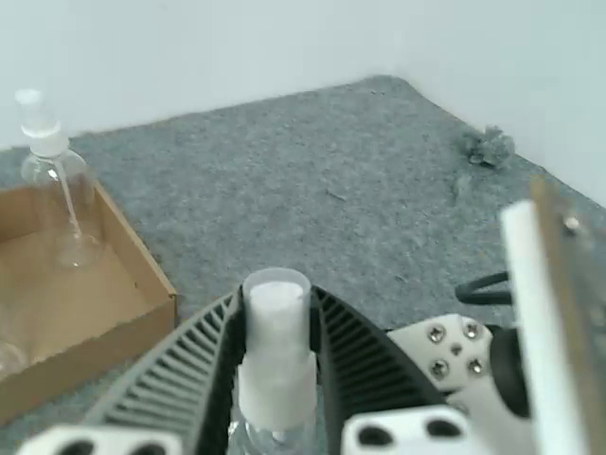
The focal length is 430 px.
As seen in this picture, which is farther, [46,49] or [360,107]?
[360,107]

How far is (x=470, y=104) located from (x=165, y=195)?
513 millimetres

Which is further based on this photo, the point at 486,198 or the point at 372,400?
the point at 486,198

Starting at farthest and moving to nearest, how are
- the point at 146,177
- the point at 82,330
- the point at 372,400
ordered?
the point at 146,177, the point at 82,330, the point at 372,400

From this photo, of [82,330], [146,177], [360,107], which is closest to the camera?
[82,330]

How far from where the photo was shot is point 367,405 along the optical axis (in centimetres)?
8.5

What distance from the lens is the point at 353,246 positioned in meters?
0.491

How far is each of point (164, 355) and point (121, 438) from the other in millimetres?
26

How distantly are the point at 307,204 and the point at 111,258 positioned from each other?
228 millimetres

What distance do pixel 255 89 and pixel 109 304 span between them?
0.403 meters

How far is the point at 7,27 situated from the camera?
0.442m

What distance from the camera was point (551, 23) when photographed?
568 millimetres

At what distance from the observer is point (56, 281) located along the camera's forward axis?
1.353 feet

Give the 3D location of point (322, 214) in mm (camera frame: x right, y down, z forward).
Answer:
(26, -18, 518)

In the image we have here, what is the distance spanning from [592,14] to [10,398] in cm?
72.3

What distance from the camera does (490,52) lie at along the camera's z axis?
0.650 metres

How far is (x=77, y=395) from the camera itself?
0.338 meters

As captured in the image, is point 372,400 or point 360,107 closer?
point 372,400

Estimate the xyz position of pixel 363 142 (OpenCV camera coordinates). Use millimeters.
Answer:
(92, -130, 635)

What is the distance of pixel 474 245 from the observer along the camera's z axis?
0.517 metres

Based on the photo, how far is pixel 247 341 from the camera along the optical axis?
127 mm

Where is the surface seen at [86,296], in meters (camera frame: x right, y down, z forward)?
(-0.203, 0.063, 0.406)

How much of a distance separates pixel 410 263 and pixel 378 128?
10.63 inches
